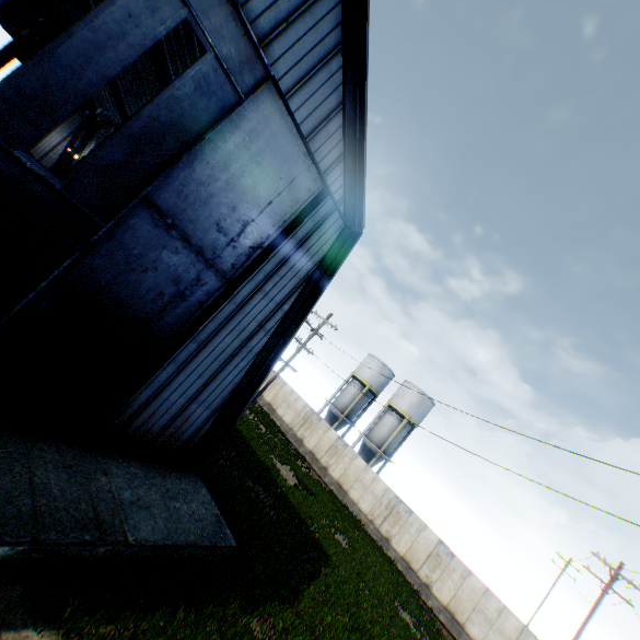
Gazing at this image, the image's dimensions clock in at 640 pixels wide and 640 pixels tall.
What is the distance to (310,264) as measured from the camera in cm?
1265

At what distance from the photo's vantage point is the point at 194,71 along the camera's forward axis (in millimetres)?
7524

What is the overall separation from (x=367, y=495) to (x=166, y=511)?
72.8ft

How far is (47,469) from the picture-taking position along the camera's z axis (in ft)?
27.5

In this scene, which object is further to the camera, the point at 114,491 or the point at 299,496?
the point at 299,496

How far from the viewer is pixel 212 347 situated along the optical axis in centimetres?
1164

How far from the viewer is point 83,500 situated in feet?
27.7

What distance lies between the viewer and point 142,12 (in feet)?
21.5

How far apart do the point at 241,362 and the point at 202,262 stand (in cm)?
428

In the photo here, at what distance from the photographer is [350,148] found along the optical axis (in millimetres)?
11352

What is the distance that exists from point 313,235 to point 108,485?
9.43 meters

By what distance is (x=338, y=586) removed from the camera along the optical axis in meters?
15.6

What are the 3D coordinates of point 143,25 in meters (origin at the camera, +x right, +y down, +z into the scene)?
(-3.43, -5.73, 6.66)

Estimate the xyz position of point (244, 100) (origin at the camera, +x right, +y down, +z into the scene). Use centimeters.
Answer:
(-184, -538, 839)

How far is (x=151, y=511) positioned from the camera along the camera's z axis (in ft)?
32.5

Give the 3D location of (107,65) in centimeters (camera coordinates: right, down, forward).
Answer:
(-408, -491, 662)

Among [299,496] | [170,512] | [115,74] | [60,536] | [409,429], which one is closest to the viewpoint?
[115,74]

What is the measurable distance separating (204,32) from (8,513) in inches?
407

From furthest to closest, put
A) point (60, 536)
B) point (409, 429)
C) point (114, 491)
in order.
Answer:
point (409, 429)
point (114, 491)
point (60, 536)

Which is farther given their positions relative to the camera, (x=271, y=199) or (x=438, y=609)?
(x=438, y=609)

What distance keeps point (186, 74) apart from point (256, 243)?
454 centimetres

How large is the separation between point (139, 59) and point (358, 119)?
21.3m
